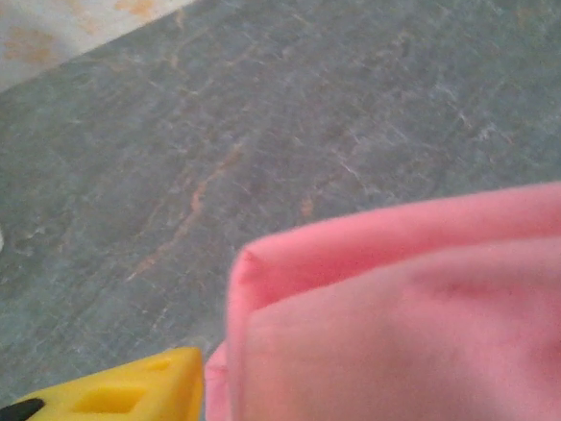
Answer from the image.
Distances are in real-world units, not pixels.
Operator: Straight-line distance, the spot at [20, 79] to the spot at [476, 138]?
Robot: Around 54.5 cm
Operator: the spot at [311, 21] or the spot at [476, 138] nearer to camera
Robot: The spot at [476, 138]
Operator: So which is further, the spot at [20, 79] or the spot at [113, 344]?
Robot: The spot at [20, 79]
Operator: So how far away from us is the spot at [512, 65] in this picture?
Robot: Around 42.6 cm
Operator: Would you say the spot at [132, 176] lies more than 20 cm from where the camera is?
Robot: Yep
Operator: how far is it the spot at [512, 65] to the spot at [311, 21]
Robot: Around 24.1 cm
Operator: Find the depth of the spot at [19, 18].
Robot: Around 42.3 cm
